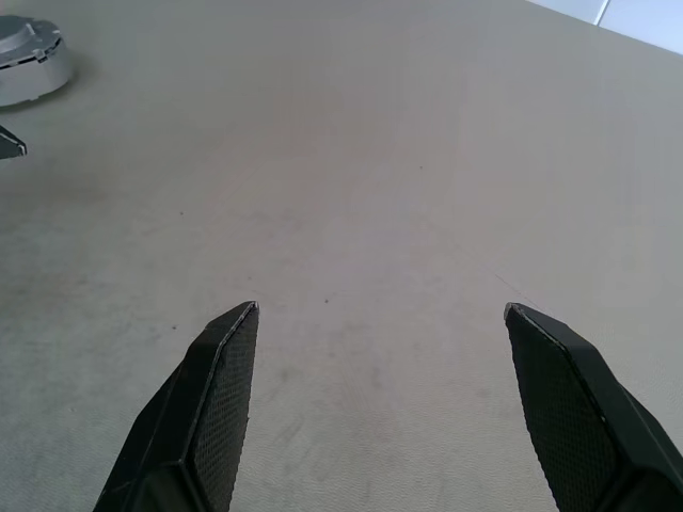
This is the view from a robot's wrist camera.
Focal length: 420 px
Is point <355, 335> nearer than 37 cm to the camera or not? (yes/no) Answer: Yes
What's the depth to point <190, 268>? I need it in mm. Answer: 221 mm
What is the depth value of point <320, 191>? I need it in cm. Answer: 27.0 cm
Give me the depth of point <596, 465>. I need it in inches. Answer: 2.6 in
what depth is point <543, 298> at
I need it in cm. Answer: 21.9 cm
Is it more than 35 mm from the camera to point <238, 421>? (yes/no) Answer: Yes
